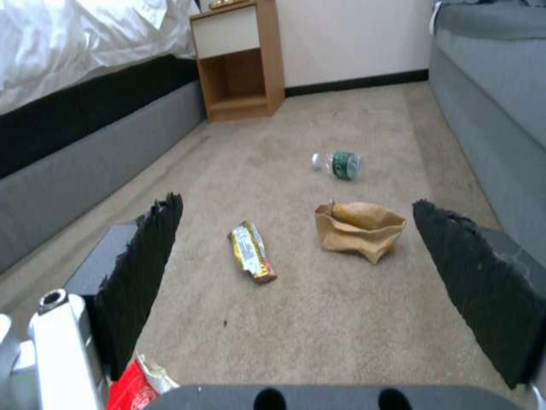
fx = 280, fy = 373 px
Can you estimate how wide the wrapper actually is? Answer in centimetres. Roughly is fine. 7 cm
